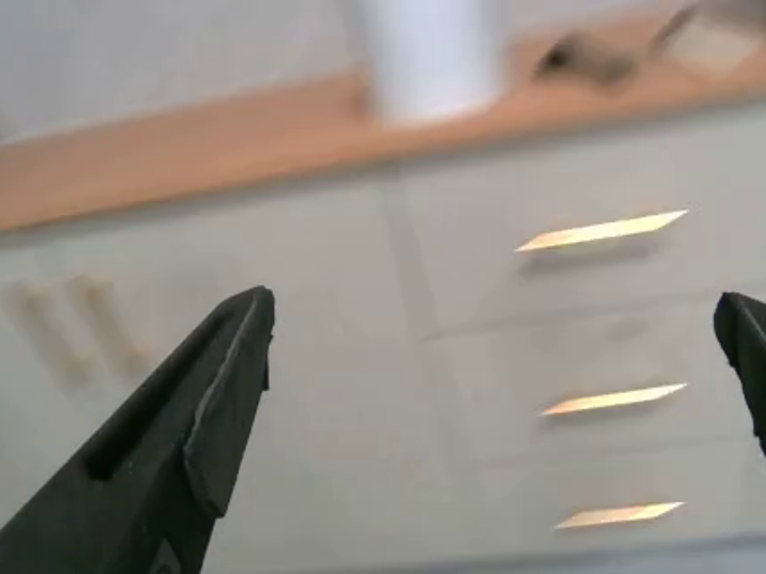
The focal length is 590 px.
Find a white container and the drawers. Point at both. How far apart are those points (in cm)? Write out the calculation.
White container: at (420, 52), depth ≈ 55.8 cm
Drawers: at (603, 234), depth ≈ 63.8 cm
Offset across the image ≈ 25.1 cm
Depth offset = 63.8 − 55.8 = 8.0 cm
Distance = √(offset across the image² + depth offset²) = √(25.1² + 8.0²) = 26.3 cm
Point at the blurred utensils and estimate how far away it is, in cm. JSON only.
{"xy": [596, 61], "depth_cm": 66.7}
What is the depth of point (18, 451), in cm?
83.0
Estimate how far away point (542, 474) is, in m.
0.859
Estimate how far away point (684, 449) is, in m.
0.840
